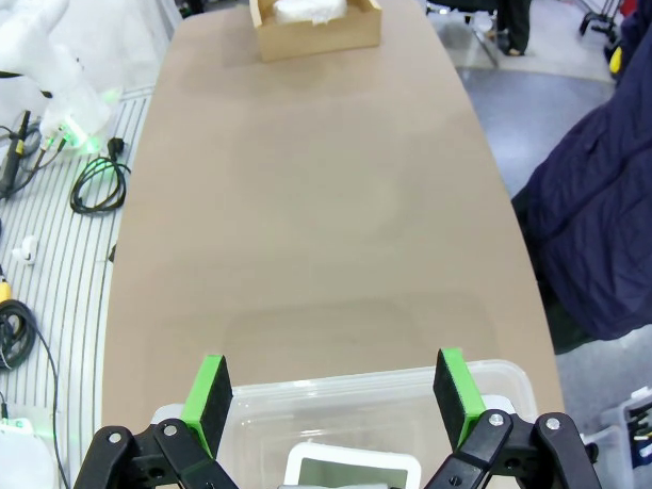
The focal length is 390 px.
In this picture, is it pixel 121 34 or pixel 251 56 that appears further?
pixel 121 34

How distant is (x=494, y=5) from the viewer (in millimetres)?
1732

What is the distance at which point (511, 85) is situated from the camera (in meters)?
1.975

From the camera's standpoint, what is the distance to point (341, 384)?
0.346 m

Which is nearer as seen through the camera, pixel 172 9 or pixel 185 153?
pixel 185 153

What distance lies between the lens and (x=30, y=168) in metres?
0.805

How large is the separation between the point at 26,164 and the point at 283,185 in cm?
80.5

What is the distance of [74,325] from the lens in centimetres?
61.3

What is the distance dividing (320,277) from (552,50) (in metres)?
2.742

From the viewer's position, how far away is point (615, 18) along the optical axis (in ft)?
7.283

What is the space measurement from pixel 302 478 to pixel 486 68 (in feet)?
7.708

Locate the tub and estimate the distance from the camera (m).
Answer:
(337, 397), 0.354 m

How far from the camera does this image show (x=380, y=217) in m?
0.533

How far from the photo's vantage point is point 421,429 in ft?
1.333

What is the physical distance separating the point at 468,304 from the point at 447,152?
0.813ft

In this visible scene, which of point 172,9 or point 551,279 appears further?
point 172,9

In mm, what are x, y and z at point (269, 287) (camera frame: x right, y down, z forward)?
(-73, 54, 493)

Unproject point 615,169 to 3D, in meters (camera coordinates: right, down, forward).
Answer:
(0.396, -0.105, 0.422)
